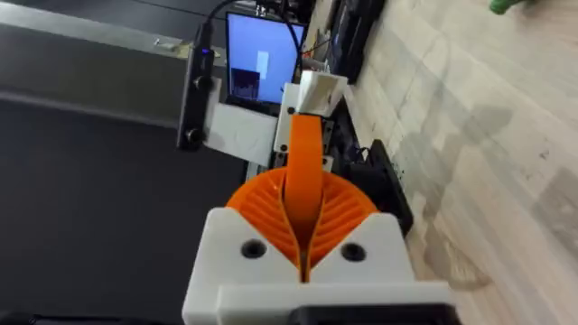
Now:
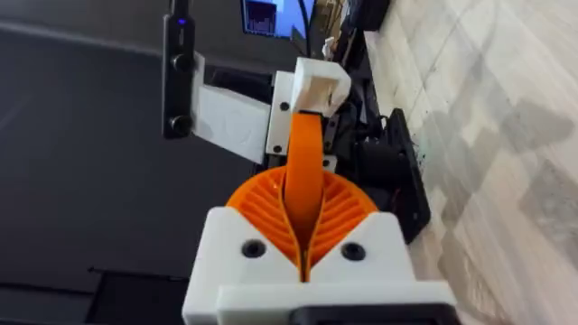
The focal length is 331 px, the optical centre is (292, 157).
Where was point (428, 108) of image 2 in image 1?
[403, 133]
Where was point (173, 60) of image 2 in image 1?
[196, 81]
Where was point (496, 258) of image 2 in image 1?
[471, 231]
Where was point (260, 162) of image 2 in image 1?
[265, 164]
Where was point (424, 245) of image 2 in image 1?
[410, 245]
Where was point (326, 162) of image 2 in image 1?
[324, 161]
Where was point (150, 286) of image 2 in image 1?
out of view
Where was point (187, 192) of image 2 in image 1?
[161, 257]
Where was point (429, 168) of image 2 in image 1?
[408, 178]
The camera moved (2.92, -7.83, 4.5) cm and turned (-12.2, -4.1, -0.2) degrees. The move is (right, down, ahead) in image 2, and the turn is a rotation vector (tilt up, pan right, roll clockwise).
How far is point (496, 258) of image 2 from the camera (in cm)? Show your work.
In image 1: (471, 231)
Lens distortion: small
Corrected for the turn = (471, 231) rotated by (12.2, 4.1, 0.2) degrees = (498, 162)
Parallax in y = 162 - 258 = -96 px
Pixels from centre = 162 - 157 = 5 px
Depth = (focal length × move down - pixels from centre × move ahead) / parallax = (331 × (-7.83) - 5 × 4.5) / (-96) = (-2591.73 - 22.5) / (-96) = -2614.23 / (-96) = 27.2 cm
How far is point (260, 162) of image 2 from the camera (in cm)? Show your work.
In image 1: (265, 164)
Lens distortion: small
Corrected for the turn = (265, 164) rotated by (12.2, 4.1, 0.2) degrees = (289, 93)
Parallax in y = 93 - 162 = -69 px
Pixels from centre = 93 - 157 = -64 px
Depth = (focal length × move down - pixels from centre × move ahead) / parallax = (331 × (-7.83) - (-64) × 4.5) / (-69) = (-2591.73 - (-288)) / (-69) = -2303.73 / (-69) = 33.4 cm
